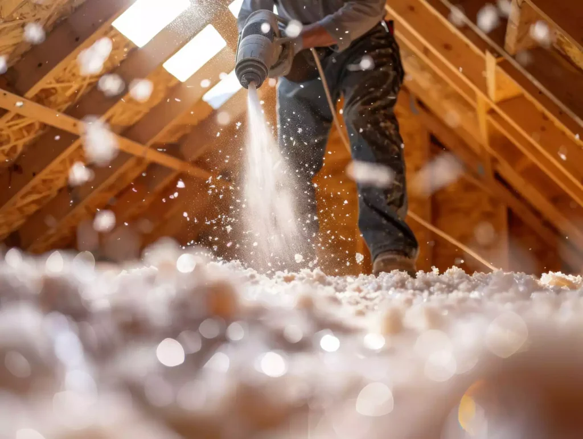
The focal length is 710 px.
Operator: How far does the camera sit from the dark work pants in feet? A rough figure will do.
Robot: around 9 feet
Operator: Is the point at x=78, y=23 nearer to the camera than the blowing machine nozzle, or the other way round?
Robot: the blowing machine nozzle
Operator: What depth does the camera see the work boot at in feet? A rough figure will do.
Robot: around 9 feet
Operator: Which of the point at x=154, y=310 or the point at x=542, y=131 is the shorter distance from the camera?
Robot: the point at x=154, y=310
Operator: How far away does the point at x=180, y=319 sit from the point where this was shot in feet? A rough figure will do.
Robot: around 5 feet
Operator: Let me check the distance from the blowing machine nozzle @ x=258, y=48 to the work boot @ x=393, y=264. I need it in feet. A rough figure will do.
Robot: around 3 feet
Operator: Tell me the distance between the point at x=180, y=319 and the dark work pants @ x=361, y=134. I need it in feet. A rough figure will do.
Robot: around 5 feet
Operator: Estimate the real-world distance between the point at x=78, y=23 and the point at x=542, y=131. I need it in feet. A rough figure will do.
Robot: around 8 feet
